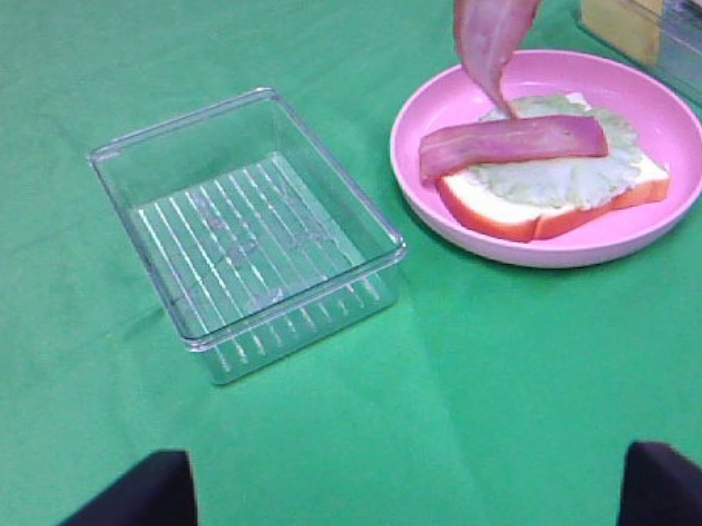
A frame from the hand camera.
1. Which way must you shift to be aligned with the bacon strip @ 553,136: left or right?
Right
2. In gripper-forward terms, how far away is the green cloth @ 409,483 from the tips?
22.7 centimetres
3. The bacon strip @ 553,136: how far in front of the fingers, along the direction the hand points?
41.3 centimetres
